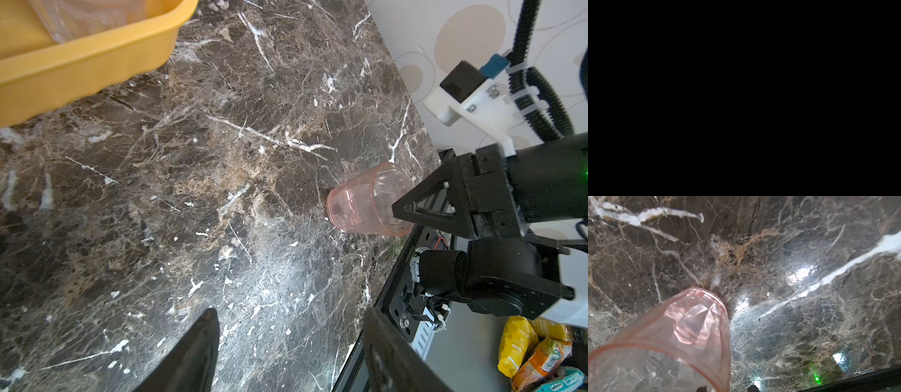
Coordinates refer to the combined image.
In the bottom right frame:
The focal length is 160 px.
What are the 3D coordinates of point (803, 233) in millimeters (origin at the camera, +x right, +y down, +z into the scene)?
(39, -37, 114)

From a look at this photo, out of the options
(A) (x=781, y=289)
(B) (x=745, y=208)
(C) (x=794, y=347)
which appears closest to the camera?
(B) (x=745, y=208)

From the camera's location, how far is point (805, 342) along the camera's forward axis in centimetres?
14.8

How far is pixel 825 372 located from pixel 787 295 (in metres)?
0.091

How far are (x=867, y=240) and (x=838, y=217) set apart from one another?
2.6 cm

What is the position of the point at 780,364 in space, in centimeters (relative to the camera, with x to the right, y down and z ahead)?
(3.6, 6.7, 15.9)

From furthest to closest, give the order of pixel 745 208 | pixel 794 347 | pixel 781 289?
1. pixel 794 347
2. pixel 781 289
3. pixel 745 208

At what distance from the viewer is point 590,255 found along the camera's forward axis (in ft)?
0.396

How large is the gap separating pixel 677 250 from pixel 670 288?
1.25 inches

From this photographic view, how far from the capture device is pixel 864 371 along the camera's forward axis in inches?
6.26

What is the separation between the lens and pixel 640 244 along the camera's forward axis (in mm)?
117

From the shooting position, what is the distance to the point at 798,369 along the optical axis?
16.1 centimetres

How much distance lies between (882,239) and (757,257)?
80 mm

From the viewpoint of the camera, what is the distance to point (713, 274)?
125 mm

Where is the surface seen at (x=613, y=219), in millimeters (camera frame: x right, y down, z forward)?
(-98, -52, 111)

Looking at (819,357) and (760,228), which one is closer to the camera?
(760,228)

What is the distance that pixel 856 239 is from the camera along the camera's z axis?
11.5 centimetres

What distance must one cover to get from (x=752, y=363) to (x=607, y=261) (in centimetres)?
15.9

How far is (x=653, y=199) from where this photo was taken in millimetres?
106

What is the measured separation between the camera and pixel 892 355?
0.494 ft

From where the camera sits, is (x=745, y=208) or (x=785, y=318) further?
(x=785, y=318)

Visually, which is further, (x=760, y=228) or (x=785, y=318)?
(x=785, y=318)

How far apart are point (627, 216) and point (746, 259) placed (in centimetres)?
9.2
